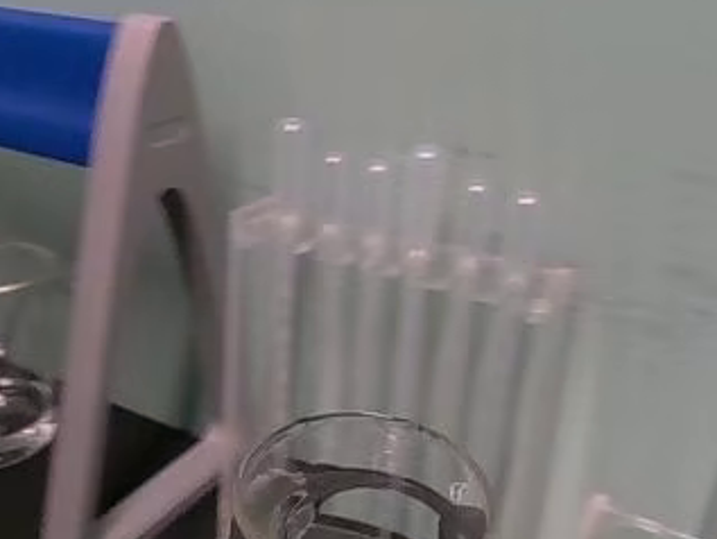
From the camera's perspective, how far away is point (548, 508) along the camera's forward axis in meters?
0.466

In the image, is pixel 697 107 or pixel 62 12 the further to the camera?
pixel 62 12

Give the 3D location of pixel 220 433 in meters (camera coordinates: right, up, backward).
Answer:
(-0.085, -0.100, -0.543)

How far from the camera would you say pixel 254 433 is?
1.572 ft

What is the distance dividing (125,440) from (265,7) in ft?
0.929

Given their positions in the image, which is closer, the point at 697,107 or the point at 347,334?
the point at 697,107

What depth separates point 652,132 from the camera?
1.267ft

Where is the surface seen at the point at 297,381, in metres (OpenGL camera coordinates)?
(-0.035, -0.063, -0.505)

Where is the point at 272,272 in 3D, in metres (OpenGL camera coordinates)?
(-0.043, -0.002, -0.442)

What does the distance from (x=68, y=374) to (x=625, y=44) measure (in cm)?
28.9

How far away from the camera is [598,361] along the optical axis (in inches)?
16.92

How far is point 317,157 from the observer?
1.365 feet

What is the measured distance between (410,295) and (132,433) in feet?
0.746

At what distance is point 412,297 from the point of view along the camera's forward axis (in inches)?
17.86

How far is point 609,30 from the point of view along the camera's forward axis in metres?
0.382

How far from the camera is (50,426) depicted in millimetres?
546

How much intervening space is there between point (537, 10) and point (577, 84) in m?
0.037

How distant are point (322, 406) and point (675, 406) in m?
0.188

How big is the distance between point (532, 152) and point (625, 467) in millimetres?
160

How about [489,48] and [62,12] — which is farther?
[62,12]

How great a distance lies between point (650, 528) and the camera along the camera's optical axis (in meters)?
0.431
